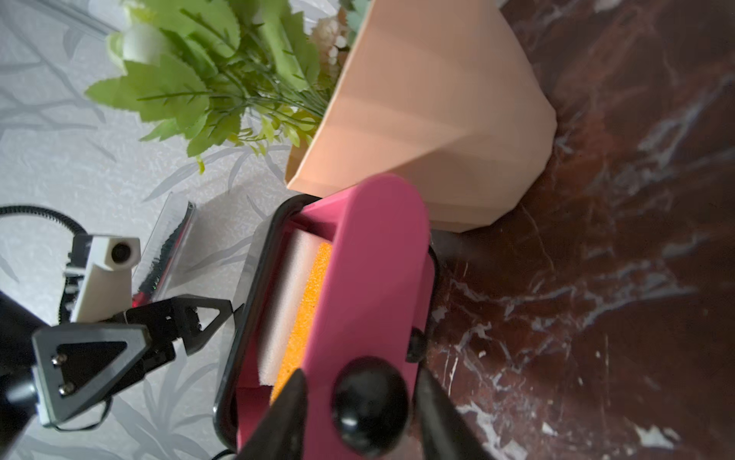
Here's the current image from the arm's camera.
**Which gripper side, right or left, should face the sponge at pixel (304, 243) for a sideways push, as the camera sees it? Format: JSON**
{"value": "left"}

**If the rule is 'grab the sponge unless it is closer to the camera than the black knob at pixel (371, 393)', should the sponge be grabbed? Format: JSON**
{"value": "yes"}

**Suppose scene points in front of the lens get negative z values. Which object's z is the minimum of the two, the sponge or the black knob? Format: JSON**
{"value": "the sponge"}

